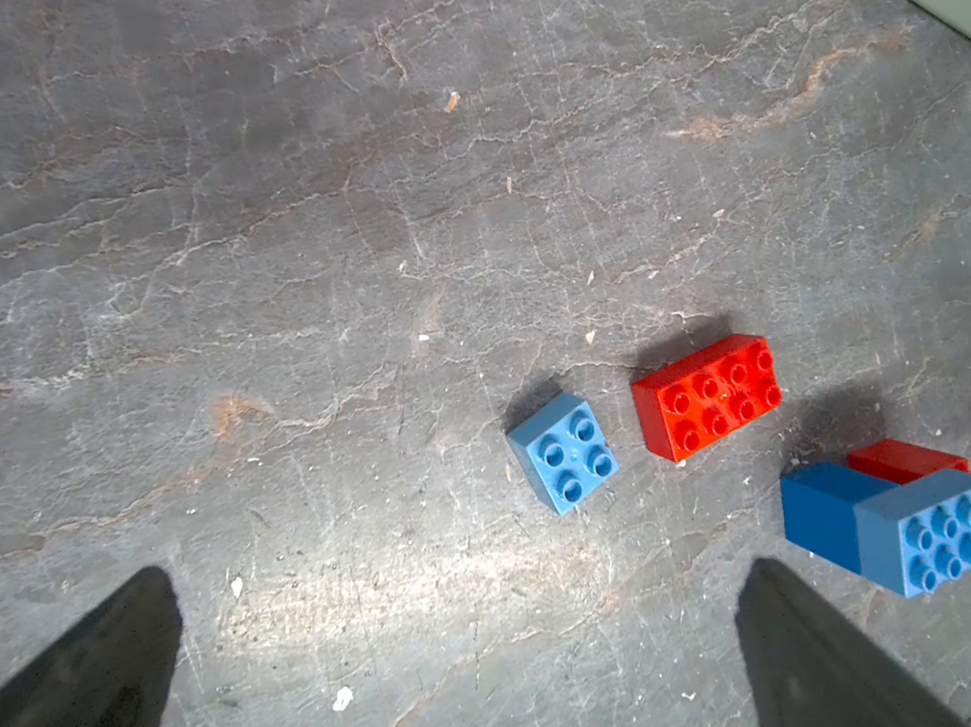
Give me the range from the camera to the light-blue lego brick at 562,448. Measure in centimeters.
21.8 centimeters.

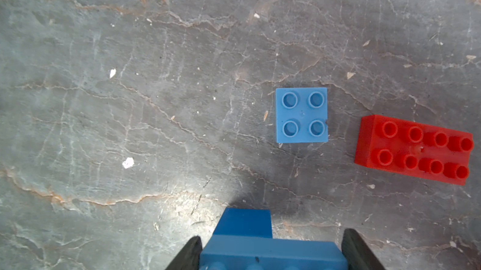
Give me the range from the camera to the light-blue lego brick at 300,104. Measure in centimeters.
12.5 centimeters.

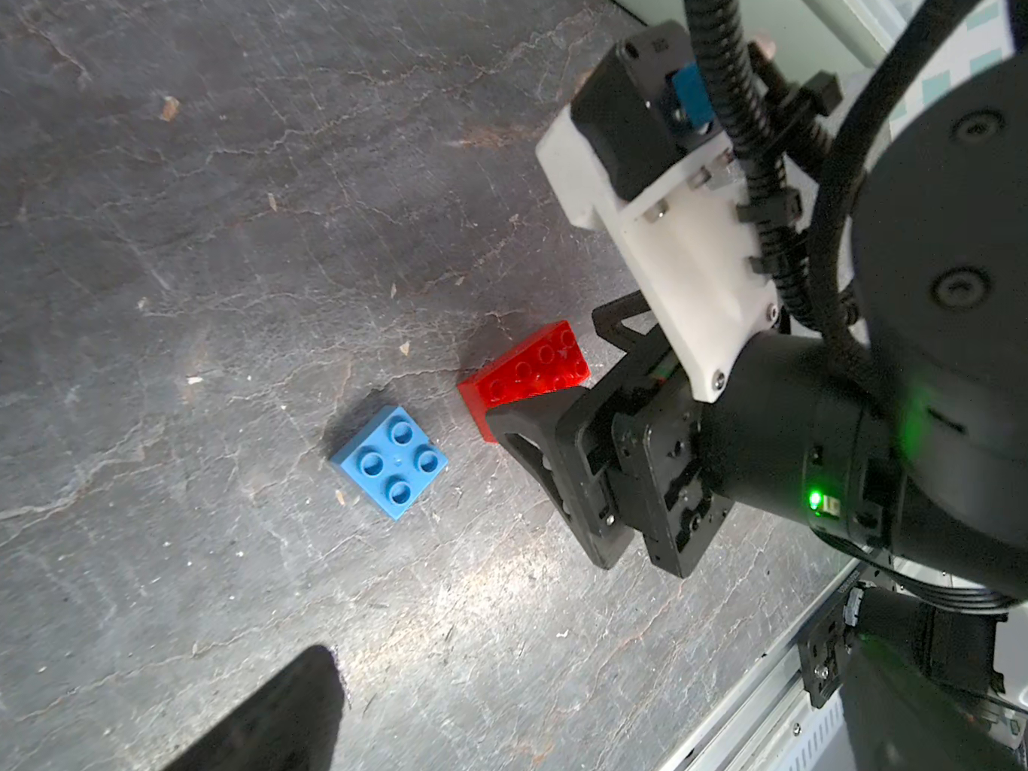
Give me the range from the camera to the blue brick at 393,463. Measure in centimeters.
20.3 centimeters.

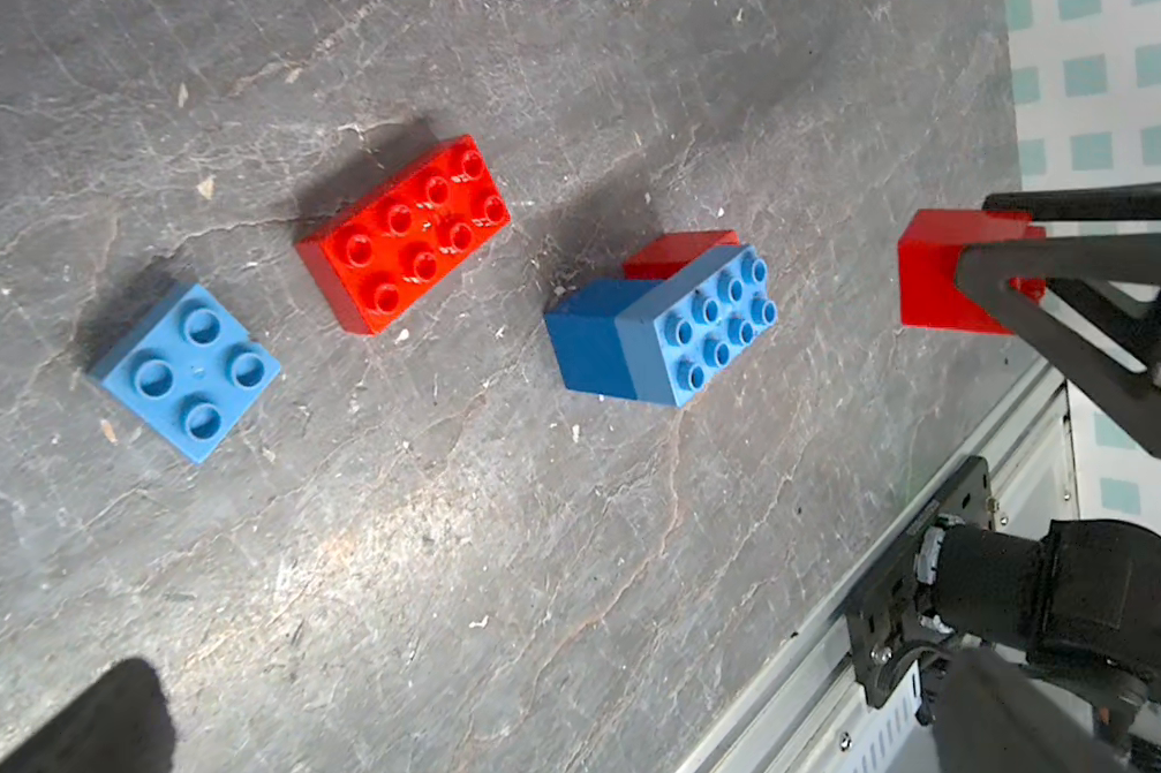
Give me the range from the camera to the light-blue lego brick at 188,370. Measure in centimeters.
19.5 centimeters.

